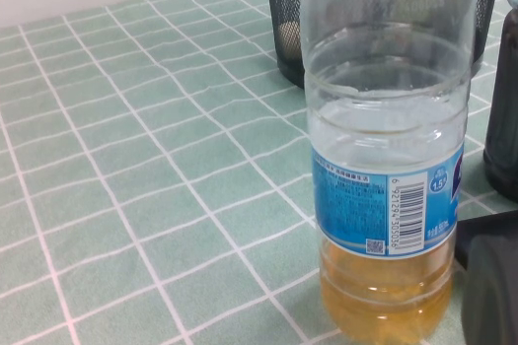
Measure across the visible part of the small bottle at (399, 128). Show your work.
Actual size ≈ 5.8 cm
Endpoints: (309, 128), (464, 128)
Size in the image = 464 - 309 = 155 px
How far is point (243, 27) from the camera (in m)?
0.61
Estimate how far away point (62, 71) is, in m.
0.54
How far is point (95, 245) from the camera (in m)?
0.34
